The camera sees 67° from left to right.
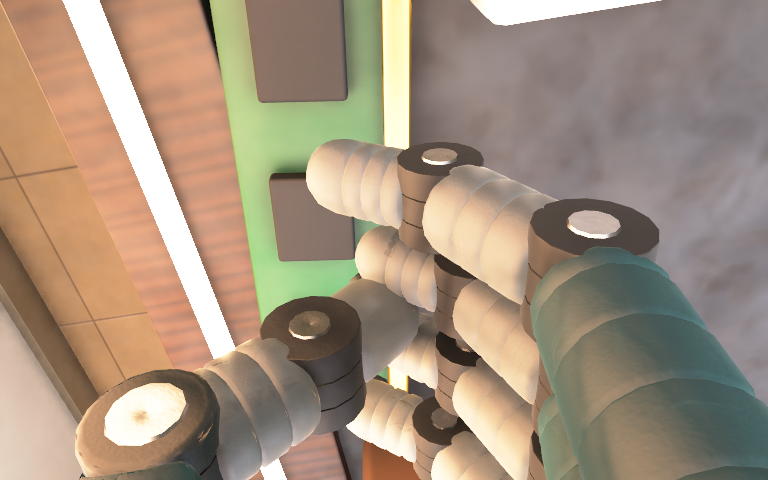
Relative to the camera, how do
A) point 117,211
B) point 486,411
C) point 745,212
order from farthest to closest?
point 745,212
point 117,211
point 486,411

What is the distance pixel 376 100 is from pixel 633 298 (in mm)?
202

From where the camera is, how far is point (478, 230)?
0.09 meters

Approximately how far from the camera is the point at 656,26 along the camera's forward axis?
255mm

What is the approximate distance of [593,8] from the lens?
20.1 centimetres

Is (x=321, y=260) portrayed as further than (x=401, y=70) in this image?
Yes

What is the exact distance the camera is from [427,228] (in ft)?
0.33

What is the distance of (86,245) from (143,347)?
0.28 meters

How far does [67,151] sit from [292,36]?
1.00 meters

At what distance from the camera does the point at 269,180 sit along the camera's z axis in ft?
0.86

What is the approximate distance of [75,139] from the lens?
0.26 meters

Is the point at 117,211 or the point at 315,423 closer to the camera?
the point at 315,423

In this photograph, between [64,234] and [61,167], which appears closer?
[61,167]

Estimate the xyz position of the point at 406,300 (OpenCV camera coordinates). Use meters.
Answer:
(0.005, 0.014, 0.129)

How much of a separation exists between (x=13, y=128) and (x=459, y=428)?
1159 mm

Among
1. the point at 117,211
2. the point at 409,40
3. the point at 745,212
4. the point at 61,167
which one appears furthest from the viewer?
the point at 61,167

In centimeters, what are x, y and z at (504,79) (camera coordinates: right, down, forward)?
(5.5, -7.4, 26.5)

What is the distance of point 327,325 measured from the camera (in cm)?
11.6

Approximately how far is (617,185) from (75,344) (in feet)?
4.33

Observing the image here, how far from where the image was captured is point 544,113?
274 millimetres

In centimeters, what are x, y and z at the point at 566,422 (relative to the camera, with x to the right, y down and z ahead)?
(2.0, 2.0, 6.4)

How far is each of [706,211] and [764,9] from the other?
0.10 metres

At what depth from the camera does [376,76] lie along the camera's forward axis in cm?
24.8
